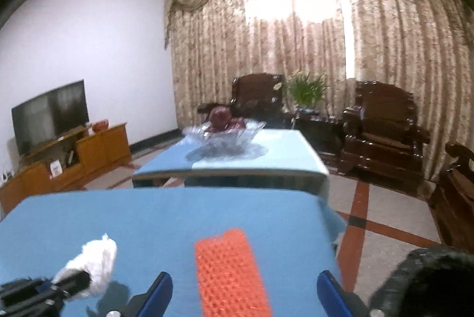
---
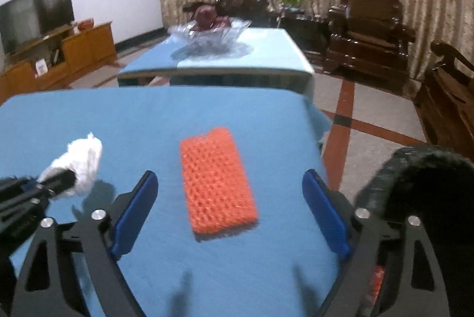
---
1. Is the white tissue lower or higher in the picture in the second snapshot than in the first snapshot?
higher
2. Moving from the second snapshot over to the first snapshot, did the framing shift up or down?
up
